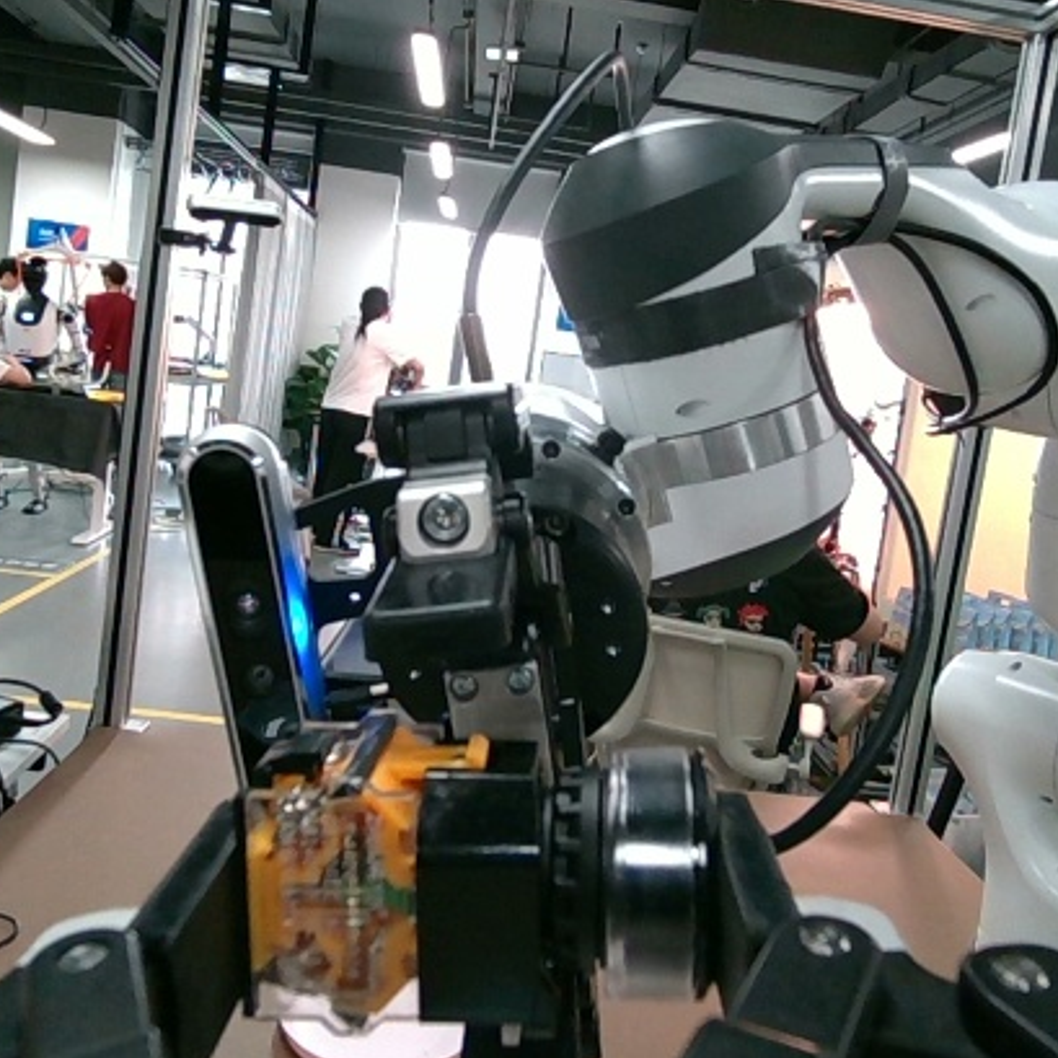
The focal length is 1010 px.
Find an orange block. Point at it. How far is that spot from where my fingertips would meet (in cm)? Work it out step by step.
Where the fingertips would meet: pixel (485, 837), depth: about 16.4 cm
Orange block: pixel (337, 865), depth: about 13.6 cm
Forward = object depth - fingertip depth = 13.6 - 16.4 = -2.8 cm
Right of the fingertips: about -1.8 cm
Down from the fingertips: about -0.7 cm
Total distance = sqrt(forward^2 + right^2 + down^2) = sqrt((-2.8)^2 + (-1.8)^2 + (-0.7)^2) = 3.4 cm
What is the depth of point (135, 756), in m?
1.336
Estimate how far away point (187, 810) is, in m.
1.211
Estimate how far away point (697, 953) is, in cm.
13.6
